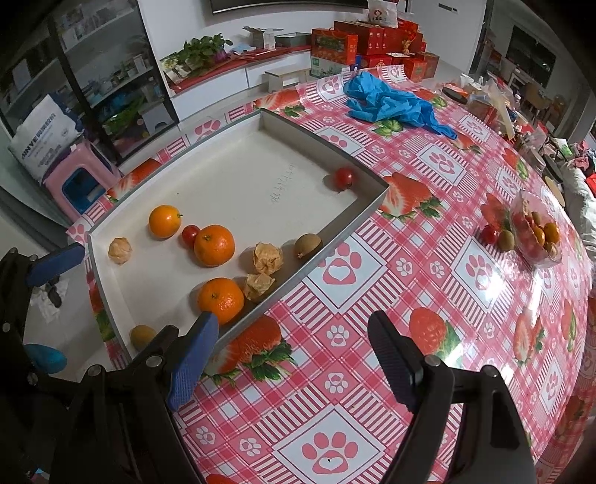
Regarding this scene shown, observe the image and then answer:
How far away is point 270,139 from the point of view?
286mm

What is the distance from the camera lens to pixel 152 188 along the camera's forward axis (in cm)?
24.1

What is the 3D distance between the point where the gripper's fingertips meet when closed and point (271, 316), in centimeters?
6.8

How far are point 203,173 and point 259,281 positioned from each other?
0.175 m

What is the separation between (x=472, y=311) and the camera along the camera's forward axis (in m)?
0.180

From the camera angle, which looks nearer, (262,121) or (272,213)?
(272,213)

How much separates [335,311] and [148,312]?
0.594 feet

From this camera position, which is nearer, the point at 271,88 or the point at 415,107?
the point at 415,107

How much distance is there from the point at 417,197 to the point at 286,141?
0.183 metres

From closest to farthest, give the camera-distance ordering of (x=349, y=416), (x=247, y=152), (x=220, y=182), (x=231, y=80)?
(x=349, y=416), (x=220, y=182), (x=247, y=152), (x=231, y=80)

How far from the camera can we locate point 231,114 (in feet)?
0.896

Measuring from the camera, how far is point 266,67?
1223 mm

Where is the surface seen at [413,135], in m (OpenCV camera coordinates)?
(0.199, -0.196, 0.300)

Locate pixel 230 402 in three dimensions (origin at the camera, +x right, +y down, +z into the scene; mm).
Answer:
(-52, 125, 160)

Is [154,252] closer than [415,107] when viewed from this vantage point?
Yes

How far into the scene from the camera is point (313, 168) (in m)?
0.258

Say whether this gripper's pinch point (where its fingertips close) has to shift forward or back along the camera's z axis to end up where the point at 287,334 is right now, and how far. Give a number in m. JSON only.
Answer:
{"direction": "forward", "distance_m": 0.057}

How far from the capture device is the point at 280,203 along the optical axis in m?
0.237

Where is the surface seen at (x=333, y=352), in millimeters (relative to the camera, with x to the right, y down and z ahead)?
(35, 82, 177)

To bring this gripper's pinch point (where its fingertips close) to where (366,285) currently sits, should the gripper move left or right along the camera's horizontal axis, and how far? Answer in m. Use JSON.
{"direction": "right", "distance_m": 0.067}

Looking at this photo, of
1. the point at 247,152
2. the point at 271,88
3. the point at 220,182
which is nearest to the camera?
the point at 220,182

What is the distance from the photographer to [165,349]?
8.1 cm

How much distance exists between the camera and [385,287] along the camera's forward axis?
0.652ft

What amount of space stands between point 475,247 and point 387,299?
14.3cm

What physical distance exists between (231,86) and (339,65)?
828 millimetres

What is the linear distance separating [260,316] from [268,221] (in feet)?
0.309

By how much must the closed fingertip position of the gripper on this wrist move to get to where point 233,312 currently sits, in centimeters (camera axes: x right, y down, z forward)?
(-4.6, 0.7, 3.9)
